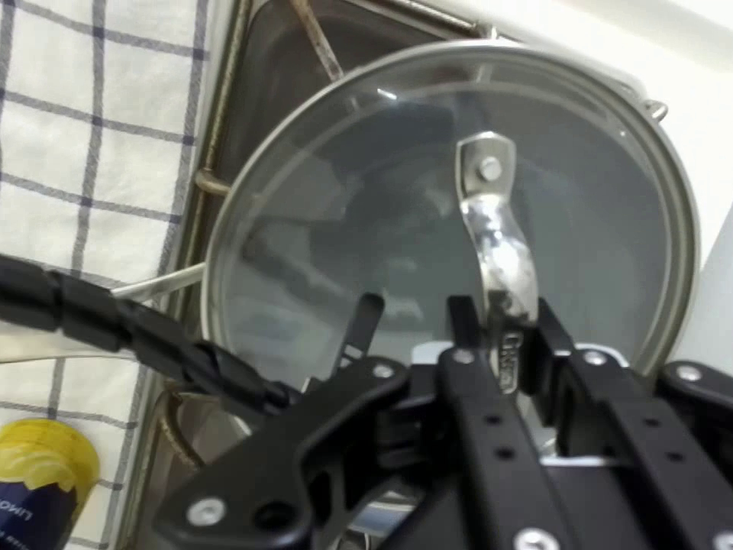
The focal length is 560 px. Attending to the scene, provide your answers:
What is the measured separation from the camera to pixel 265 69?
26.9 cm

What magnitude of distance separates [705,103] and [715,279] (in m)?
0.108

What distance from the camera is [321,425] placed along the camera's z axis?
10.2 cm

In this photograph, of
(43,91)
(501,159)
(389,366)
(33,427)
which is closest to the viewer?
(389,366)

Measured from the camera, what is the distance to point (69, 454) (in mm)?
280

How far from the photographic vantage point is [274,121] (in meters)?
0.278

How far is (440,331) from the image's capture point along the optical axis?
22.1 cm

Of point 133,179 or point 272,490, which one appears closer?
point 272,490

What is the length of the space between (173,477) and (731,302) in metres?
0.348

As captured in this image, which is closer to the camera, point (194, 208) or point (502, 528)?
point (502, 528)

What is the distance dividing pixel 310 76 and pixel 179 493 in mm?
227

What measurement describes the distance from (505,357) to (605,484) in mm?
63

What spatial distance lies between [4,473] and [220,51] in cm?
20.8

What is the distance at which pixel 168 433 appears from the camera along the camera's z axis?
0.279 meters

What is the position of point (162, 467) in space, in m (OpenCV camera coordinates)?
(-0.115, 0.109, 0.323)

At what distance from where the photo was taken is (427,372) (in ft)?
0.423

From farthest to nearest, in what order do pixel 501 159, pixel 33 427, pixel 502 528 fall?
pixel 33 427
pixel 501 159
pixel 502 528

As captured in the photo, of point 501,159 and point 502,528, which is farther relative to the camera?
point 501,159

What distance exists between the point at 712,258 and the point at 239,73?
29.2 centimetres

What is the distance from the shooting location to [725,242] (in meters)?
0.330

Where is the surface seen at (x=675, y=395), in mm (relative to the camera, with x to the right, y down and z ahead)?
(63, 25, 112)

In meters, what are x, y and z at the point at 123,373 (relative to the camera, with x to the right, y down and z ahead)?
(-0.125, 0.051, 0.294)

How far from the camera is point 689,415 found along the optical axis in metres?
0.111
